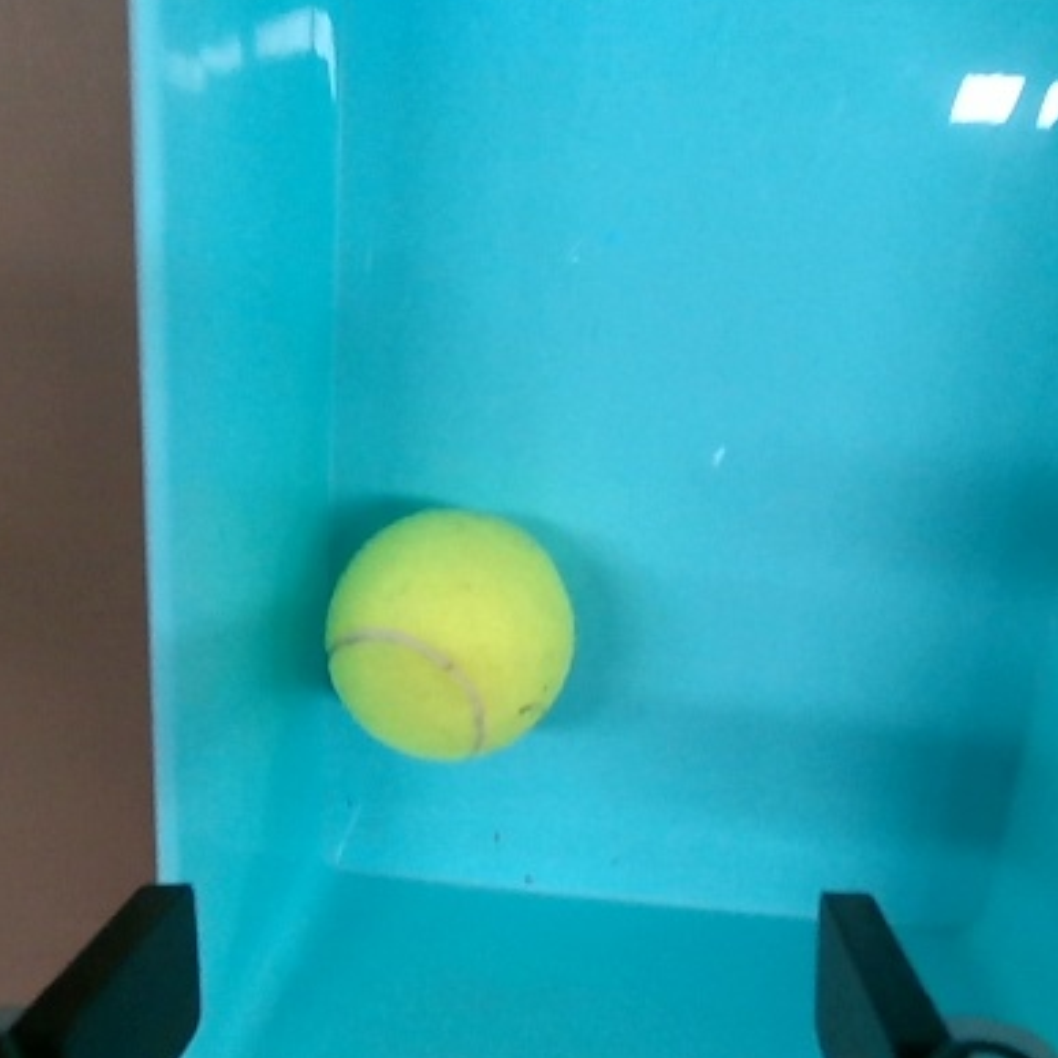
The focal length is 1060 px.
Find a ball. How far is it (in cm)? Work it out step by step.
Location: (449, 630)
Endpoints: (360, 723), (538, 545)
Size in the image = √((538 - 360)² + (723 - 545)²) = 252 px
Actual size ≈ 6.1 cm
Depth = focal length × actual size / size in the image = 1060 × 6.1 / 252 = 25.7 cm
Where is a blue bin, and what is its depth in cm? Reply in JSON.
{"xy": [922, 274], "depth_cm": 25.9}
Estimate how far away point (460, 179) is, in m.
0.257
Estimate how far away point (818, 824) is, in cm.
31.3
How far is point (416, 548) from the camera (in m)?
0.250
